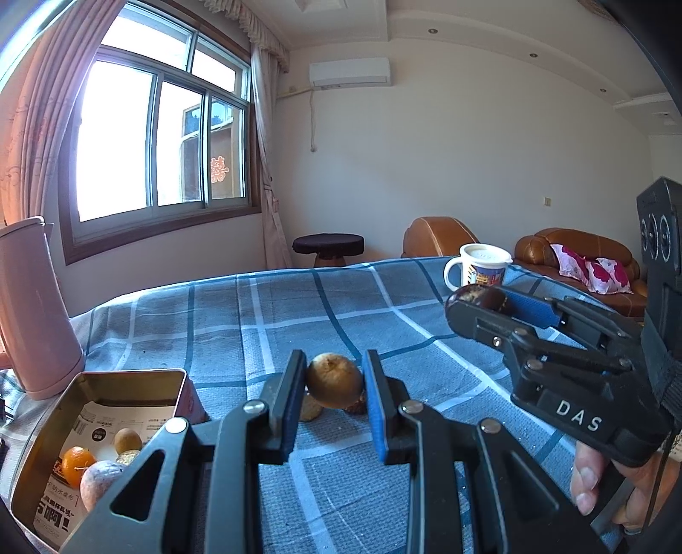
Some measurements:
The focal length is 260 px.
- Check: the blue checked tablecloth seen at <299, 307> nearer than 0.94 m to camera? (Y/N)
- Y
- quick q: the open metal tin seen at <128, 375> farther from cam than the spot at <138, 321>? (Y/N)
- N
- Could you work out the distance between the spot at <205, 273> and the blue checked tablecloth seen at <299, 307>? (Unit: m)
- Around 1.44 m, point to point.
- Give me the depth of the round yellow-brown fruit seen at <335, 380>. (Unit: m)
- The round yellow-brown fruit seen at <335, 380> sits about 0.11 m away.
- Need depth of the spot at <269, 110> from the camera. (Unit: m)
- 1.87 m.
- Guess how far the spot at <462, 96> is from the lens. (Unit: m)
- It's roughly 1.79 m from the lens.
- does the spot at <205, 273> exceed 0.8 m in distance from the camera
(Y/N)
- Y
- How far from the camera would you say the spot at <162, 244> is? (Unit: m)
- Roughly 1.18 m from the viewpoint.
